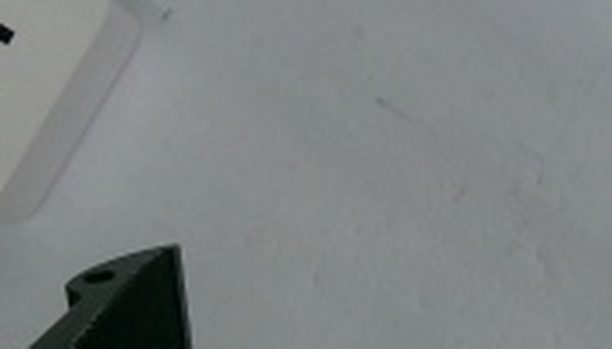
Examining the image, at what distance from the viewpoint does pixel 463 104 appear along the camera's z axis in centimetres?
27.0

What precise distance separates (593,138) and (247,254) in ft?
0.437

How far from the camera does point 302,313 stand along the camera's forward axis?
269 mm

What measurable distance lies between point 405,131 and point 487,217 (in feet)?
0.142

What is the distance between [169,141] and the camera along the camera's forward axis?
283 millimetres

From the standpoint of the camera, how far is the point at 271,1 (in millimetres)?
283

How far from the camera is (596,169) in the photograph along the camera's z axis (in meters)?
0.260

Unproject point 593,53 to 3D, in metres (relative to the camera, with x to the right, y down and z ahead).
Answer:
(0.106, -0.045, 0.266)

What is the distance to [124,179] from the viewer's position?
283 mm

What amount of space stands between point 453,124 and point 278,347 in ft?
0.337

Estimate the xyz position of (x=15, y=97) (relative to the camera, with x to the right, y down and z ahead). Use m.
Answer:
(-0.092, -0.024, 0.259)

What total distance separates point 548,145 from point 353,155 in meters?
0.071

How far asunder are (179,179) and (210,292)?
0.139ft

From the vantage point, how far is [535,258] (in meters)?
0.259

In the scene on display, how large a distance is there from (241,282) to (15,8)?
11.6 centimetres

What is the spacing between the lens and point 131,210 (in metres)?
0.282

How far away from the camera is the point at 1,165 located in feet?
0.846

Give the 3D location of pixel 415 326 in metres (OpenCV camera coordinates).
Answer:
(0.040, 0.055, 0.263)

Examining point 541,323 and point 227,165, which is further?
point 227,165

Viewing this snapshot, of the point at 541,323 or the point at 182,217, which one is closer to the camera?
the point at 541,323
